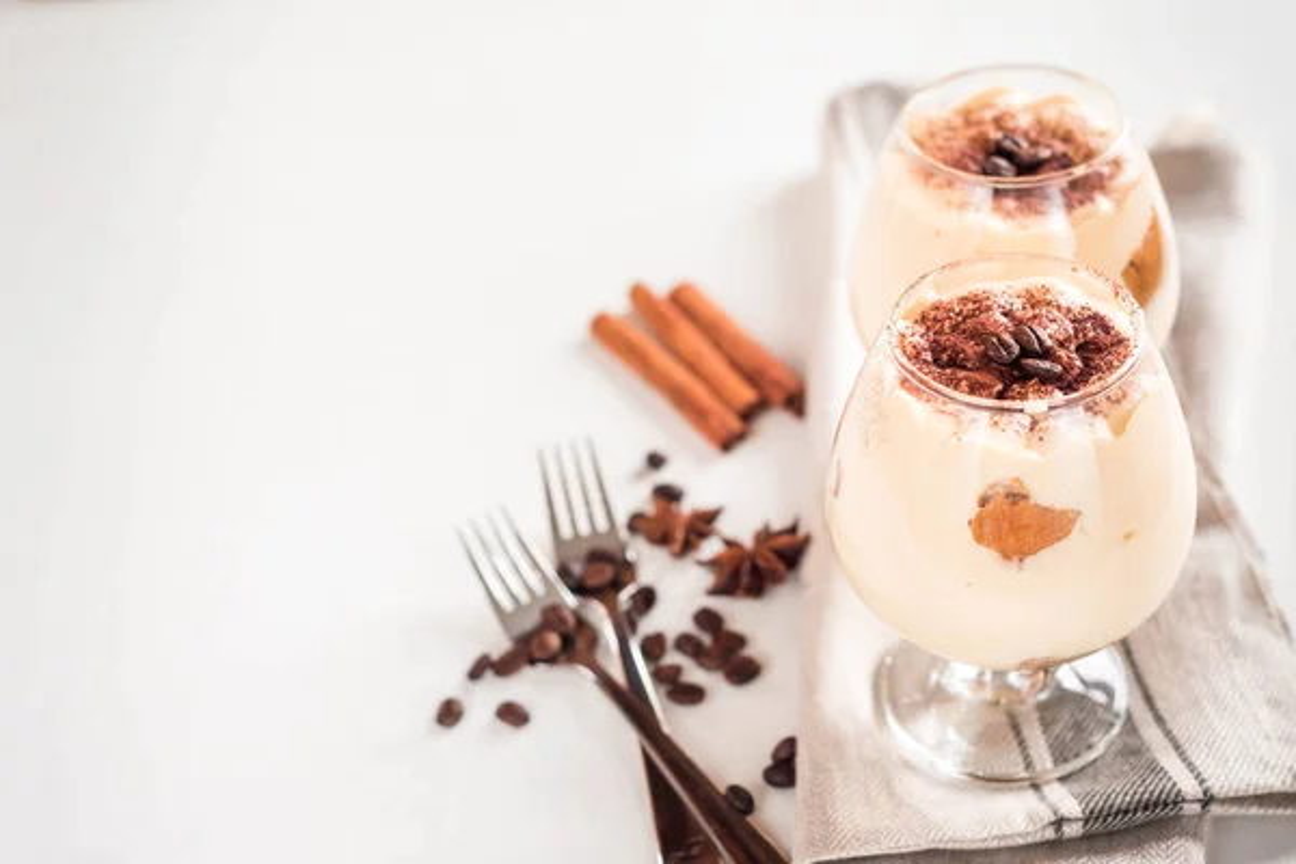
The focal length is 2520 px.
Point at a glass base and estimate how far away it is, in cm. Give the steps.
Location: (1001, 713)
Endpoints: (878, 709), (1124, 718)
Size in pixels = √((1124 − 878)² + (718 − 709)²) = 246 px
True size ≈ 6.2 cm
Depth = focal length × true size / size in pixels = 2520 × 6.2 / 246 = 63.5 cm
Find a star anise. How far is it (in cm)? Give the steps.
Location: (757, 562)
Endpoints: (707, 590), (808, 536)
Size in pixels = √((808 − 707)² + (590 − 536)²) = 115 px
True size ≈ 3.1 cm
Depth = focal length × true size / size in pixels = 2520 × 3.1 / 115 = 67.9 cm
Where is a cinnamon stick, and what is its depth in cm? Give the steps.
Location: (670, 379)
Endpoints: (597, 316), (741, 439)
Size in pixels = √((741 − 597)² + (439 − 316)²) = 189 px
True size ≈ 5.6 cm
Depth = focal length × true size / size in pixels = 2520 × 5.6 / 189 = 74.7 cm
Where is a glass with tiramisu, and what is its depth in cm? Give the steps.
Location: (1009, 510)
Endpoints: (996, 778), (1022, 255)
Size in pixels = √((1022 − 996)² + (778 − 255)²) = 524 px
True size ≈ 12.0 cm
Depth = focal length × true size / size in pixels = 2520 × 12.0 / 524 = 57.7 cm
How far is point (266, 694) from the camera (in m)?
0.660
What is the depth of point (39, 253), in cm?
84.3
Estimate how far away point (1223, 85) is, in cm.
85.7
